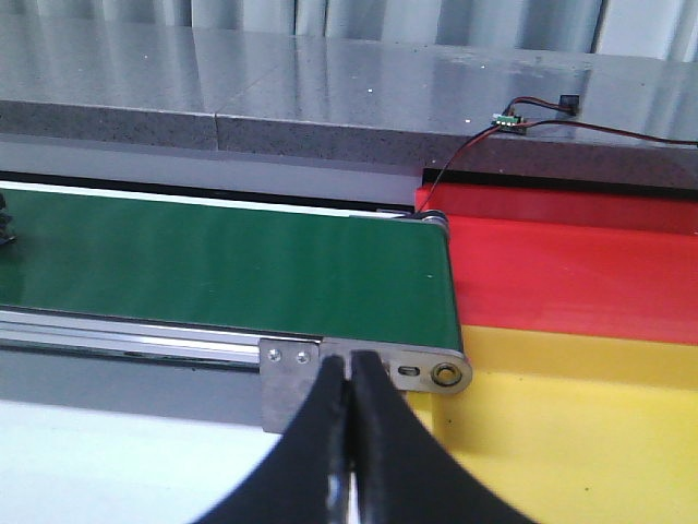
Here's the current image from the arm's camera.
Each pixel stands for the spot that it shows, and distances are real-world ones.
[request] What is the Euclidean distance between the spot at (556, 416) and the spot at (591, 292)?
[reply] Best guess: 16.8 centimeters.
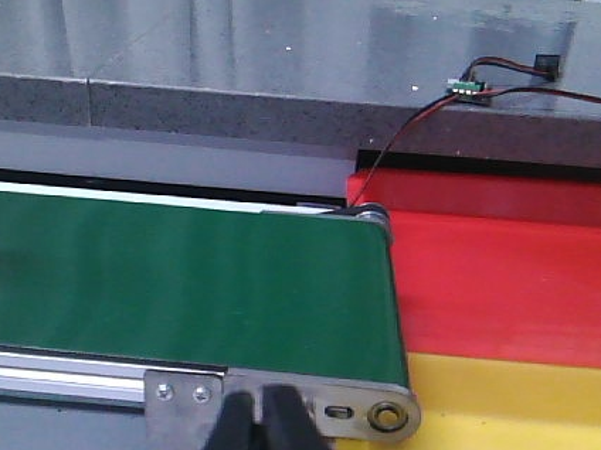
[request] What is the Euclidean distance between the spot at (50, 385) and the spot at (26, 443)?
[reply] Best guess: 6.1 centimeters.
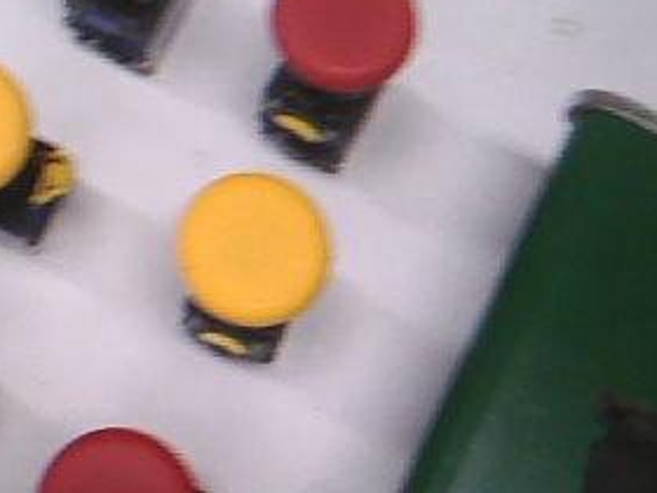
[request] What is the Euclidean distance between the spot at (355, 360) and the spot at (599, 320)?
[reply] Best guess: 8.5 centimeters.
